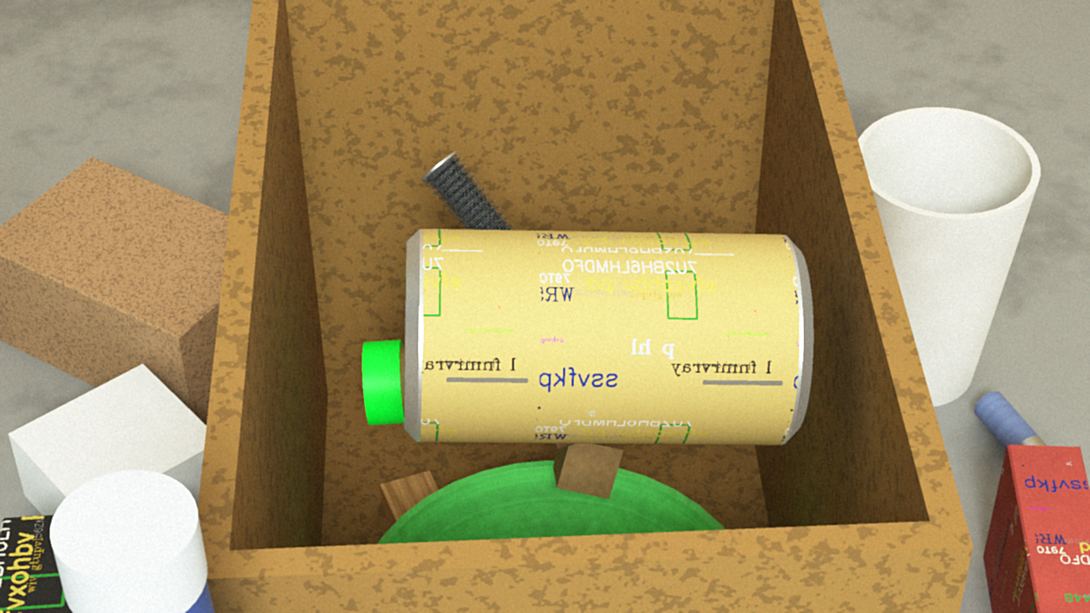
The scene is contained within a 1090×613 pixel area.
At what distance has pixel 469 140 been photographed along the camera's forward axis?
776 mm

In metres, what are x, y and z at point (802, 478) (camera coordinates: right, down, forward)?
(0.093, 0.062, 0.717)

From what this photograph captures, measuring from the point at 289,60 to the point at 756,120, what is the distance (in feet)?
0.602

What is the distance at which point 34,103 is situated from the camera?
1.032m

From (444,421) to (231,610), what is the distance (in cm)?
10.7

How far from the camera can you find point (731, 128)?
779 mm

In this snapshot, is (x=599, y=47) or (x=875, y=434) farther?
(x=599, y=47)

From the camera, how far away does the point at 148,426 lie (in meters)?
0.802

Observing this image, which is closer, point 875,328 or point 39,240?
point 875,328

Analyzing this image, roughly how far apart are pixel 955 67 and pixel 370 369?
475 mm

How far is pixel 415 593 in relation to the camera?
510 mm

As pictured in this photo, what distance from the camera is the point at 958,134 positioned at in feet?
2.734

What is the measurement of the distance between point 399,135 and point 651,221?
0.111 m

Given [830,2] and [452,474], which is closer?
[452,474]

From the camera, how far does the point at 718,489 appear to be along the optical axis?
82.0cm

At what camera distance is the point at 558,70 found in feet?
2.480

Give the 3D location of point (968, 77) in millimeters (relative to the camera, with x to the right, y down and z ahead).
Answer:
(223, -121, 1045)
